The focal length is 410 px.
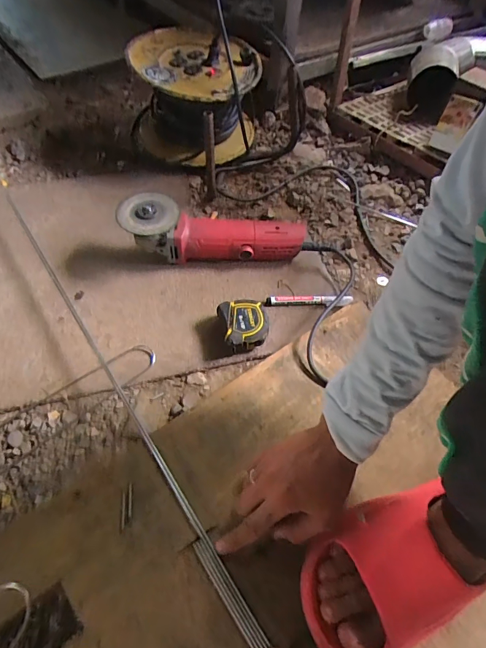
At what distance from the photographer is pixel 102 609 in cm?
36.9

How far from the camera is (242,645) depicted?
369mm

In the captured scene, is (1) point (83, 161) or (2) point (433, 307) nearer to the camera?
(2) point (433, 307)

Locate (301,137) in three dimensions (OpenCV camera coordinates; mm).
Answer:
(135, -429, 935)

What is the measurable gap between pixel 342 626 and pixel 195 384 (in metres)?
0.33

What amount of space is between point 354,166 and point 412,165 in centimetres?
11.8

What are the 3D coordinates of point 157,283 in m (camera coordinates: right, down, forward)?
(-0.135, -0.064, 0.641)

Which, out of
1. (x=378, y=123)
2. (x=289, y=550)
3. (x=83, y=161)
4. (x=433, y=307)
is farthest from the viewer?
(x=378, y=123)

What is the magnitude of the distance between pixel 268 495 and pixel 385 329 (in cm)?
19.5

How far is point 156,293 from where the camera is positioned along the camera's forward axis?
63.3 cm

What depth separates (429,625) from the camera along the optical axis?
0.35m

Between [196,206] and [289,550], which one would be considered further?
[196,206]

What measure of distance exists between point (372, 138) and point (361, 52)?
326 mm

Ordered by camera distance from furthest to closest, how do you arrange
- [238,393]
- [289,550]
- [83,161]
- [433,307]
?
[83,161] > [238,393] > [289,550] > [433,307]

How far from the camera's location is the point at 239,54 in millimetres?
750

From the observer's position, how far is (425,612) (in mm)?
348

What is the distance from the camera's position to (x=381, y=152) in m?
0.89

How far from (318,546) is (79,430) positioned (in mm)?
325

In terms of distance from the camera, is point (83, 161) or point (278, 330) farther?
point (83, 161)

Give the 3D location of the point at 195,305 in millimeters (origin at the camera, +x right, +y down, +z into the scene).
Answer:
(-74, -28, 635)

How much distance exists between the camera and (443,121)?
0.79m

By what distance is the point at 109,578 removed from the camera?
38.5 centimetres

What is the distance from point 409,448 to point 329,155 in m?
0.67
